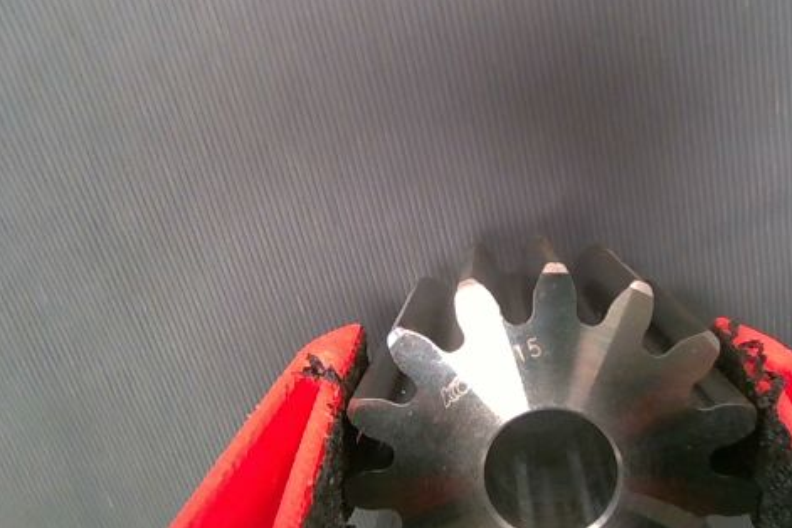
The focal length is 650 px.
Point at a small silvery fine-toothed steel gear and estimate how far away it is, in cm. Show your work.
Pixel: (545, 424)
Opposite edges: (348, 413), (754, 413)
Apparent span = 754 - 348 = 406 px
Real span ~ 4.7 cm
Distance from the camera = focal length * real span / apparent span = 650 * 4.7 / 406 = 7.5 cm
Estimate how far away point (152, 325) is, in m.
0.117
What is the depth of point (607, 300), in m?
0.077
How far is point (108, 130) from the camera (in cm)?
10.6
